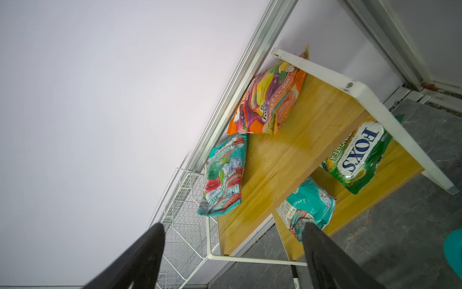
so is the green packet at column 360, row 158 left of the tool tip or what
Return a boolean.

False

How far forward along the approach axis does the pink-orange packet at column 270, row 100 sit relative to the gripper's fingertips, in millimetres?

About 165mm

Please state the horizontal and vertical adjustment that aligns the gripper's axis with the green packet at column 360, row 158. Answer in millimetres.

Right: 217mm, down: 64mm

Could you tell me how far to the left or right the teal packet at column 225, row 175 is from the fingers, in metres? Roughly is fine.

Left: 0.01m

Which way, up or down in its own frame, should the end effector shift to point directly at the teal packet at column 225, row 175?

Down

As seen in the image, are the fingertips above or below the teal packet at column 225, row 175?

Below

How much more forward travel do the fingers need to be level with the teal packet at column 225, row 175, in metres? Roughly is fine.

About 0.15m

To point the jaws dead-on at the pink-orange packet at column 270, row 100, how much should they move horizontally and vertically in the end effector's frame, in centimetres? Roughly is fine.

Right: 5cm, up: 3cm

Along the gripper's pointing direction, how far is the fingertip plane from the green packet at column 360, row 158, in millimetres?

About 168mm

